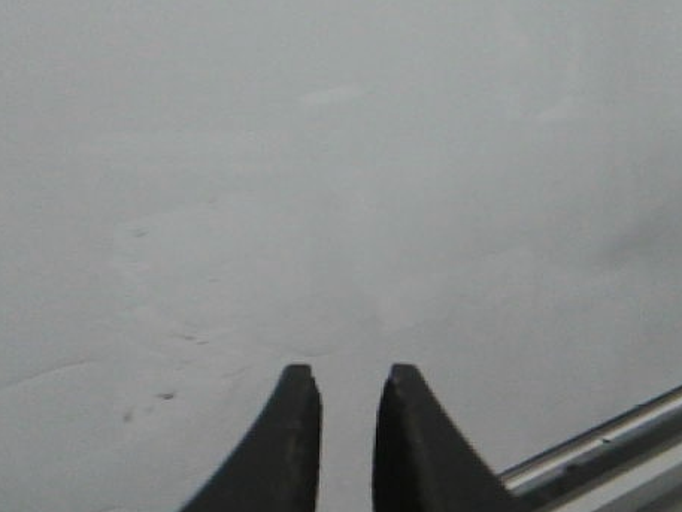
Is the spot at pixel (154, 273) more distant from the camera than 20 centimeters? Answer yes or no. Yes
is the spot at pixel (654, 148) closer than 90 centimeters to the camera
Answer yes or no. Yes
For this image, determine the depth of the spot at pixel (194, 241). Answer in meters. Around 0.307 meters
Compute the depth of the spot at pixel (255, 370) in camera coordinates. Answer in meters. Around 0.340 meters
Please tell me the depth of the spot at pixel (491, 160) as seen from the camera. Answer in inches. Around 14.3 inches
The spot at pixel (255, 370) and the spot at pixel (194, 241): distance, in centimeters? Around 7.0 centimeters
